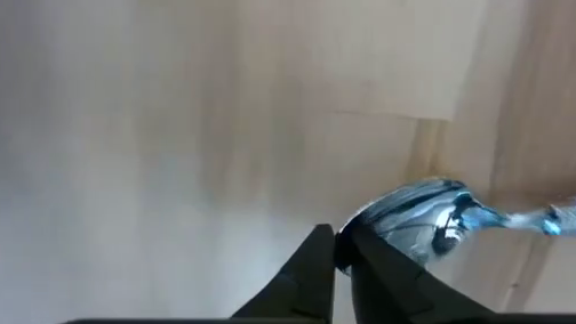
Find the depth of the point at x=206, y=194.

That's 10.4 cm.

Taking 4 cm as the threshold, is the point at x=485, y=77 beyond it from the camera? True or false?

True

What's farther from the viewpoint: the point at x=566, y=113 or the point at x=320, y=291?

The point at x=566, y=113, it's more distant.

